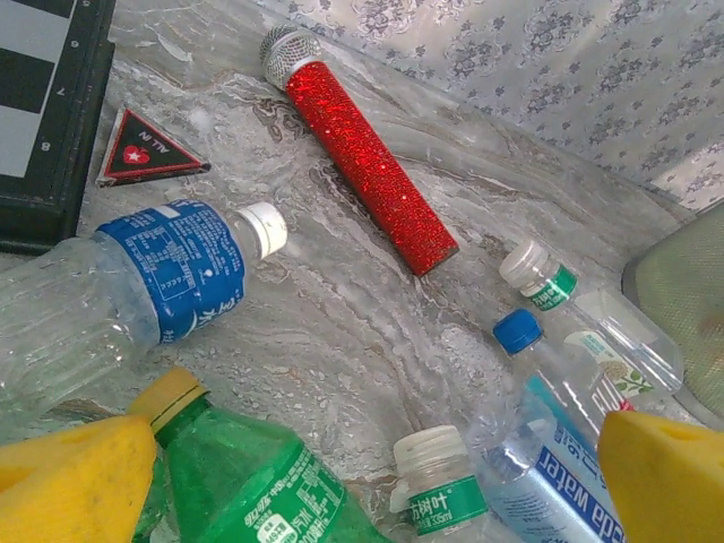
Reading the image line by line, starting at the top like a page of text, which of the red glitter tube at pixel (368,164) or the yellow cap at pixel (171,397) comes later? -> the yellow cap
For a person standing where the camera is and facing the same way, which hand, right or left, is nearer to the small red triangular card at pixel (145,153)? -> left
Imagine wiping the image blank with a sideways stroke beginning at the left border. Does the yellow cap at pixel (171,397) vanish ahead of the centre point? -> yes
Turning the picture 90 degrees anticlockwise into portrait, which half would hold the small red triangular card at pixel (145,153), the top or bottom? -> bottom
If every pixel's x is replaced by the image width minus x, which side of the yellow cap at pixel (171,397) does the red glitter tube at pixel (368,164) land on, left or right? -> left
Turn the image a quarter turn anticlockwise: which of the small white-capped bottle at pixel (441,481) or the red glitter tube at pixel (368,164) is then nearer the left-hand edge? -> the red glitter tube
